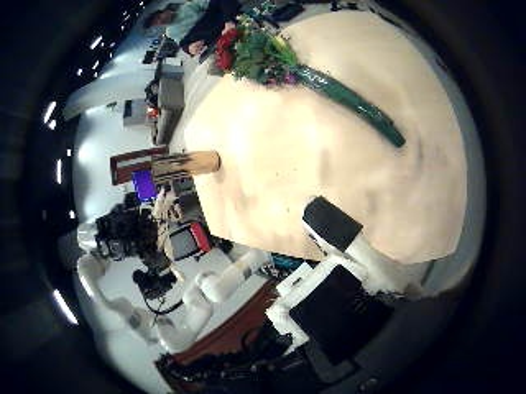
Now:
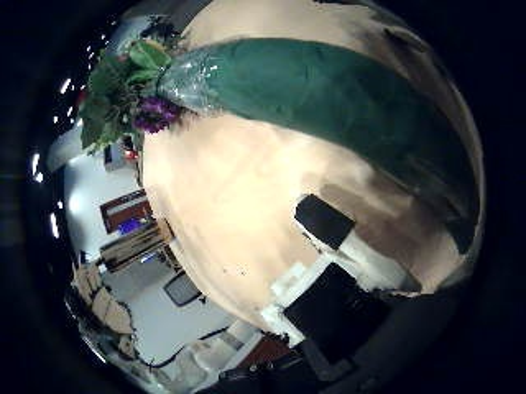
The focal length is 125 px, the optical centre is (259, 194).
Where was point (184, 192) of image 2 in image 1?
[268, 122]
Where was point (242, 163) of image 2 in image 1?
[317, 109]
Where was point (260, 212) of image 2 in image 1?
[320, 127]
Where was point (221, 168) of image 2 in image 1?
[306, 110]
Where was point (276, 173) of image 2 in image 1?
[330, 114]
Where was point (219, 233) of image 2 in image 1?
[290, 142]
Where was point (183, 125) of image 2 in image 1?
[283, 88]
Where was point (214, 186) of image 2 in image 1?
[298, 117]
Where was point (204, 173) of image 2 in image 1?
[293, 111]
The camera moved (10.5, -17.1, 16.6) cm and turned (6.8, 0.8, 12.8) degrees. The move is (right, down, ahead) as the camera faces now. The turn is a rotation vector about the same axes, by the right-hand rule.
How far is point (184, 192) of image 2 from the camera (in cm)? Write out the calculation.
In image 1: (268, 122)
Lens distortion: too large to triangulate
Depth by eye ≈ 19.5 cm
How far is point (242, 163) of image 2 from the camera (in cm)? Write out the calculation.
In image 1: (317, 109)
Lens distortion: too large to triangulate
Depth by eye ≈ 10.4 cm
